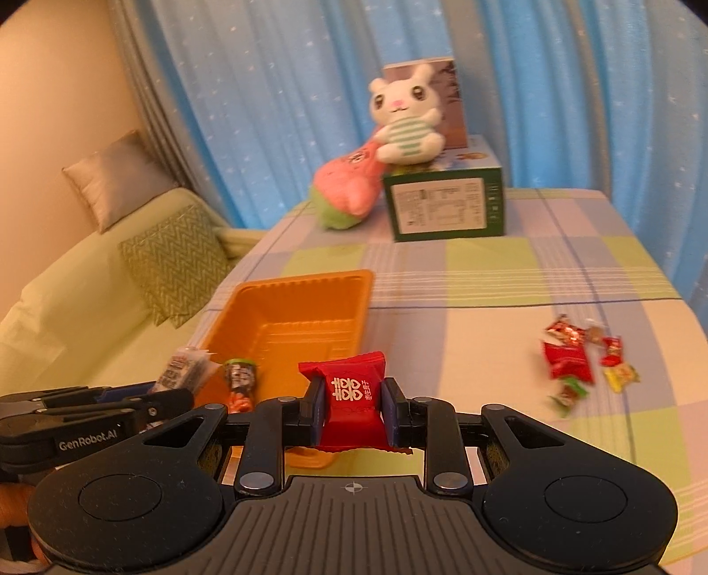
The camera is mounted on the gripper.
[INFO] estimated depth of the surface at 579,360: 0.287 meters
[INFO] the surface at 156,341 camera distance: 1.129 meters
[INFO] closer to viewer the surface at 485,228 vs the surface at 564,143: the surface at 485,228
[INFO] the surface at 162,362 camera distance: 1.027 meters
[INFO] farther one between the surface at 119,277 and the surface at 450,325: the surface at 119,277
[INFO] 3D distance between the surface at 564,143 and the surface at 485,228: 0.410 meters
